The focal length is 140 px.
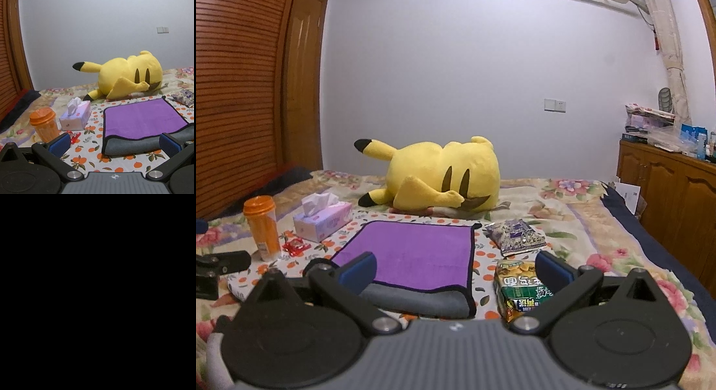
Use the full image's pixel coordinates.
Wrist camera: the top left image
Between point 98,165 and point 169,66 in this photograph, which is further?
point 169,66

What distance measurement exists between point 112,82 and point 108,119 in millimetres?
253

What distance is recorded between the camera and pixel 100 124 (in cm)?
51.5

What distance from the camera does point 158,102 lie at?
579 millimetres

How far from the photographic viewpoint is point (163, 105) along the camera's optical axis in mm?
544

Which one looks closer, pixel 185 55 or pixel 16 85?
pixel 16 85

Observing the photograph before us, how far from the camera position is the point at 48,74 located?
6.277 ft

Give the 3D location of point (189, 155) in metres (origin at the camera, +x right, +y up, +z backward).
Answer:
(0.058, -0.037, -0.067)

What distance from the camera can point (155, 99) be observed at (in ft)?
2.017

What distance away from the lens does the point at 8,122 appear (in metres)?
0.620

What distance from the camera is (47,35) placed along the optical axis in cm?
171.0

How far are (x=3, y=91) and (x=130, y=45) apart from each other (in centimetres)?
152.9

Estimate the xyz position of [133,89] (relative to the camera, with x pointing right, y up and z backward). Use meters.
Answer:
(0.187, 0.037, -0.692)

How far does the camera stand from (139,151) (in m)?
0.332

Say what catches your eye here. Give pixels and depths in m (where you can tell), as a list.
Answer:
- purple snack bag [187, 97]: 0.512 m
- grey band [133, 144]
- red wrapper [74, 137]: 0.461 m
- orange-print cloth [114, 161]: 0.328 m
- yellow plush [129, 75]: 0.733 m
- orange cup [45, 124]: 0.355 m

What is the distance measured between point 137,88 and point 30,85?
1.716 meters

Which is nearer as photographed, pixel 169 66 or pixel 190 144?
pixel 190 144

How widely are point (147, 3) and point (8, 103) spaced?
1.890 m
